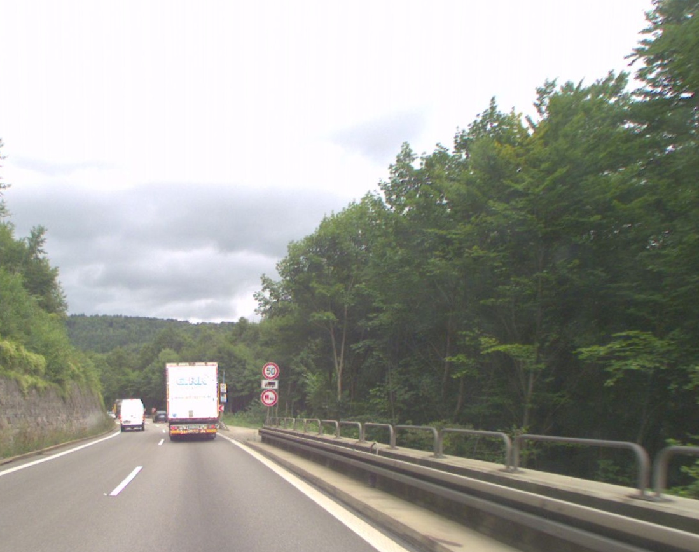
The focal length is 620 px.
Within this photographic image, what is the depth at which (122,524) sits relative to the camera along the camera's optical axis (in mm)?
7458

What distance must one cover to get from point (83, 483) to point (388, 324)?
18.9 meters

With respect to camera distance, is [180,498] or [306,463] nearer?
[180,498]

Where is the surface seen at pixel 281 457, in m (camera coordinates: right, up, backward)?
(-1.89, -5.02, -17.09)

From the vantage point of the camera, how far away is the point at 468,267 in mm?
18585

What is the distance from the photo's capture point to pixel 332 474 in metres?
12.8

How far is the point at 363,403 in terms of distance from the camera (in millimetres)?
29234

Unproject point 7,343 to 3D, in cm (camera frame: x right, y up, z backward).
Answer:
(-1535, -267, -2536)

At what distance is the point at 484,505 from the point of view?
6576mm

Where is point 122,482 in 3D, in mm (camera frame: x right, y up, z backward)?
(-4826, -4287, -12123)

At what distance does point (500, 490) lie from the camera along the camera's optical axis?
6.28 metres

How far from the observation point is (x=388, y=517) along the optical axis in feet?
25.3

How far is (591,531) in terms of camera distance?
5023mm

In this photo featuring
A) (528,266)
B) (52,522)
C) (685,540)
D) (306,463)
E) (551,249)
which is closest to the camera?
(685,540)

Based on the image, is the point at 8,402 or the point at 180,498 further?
the point at 8,402

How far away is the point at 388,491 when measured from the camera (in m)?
10.0

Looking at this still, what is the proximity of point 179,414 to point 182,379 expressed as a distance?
5.55 ft

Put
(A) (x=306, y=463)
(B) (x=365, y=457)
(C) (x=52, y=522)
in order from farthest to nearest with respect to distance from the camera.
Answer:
(A) (x=306, y=463)
(B) (x=365, y=457)
(C) (x=52, y=522)

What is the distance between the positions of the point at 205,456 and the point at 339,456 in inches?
335

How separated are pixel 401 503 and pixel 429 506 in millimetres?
480

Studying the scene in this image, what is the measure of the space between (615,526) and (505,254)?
42.7 feet

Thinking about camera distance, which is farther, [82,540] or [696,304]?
[696,304]

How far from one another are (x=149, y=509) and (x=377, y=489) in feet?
12.7
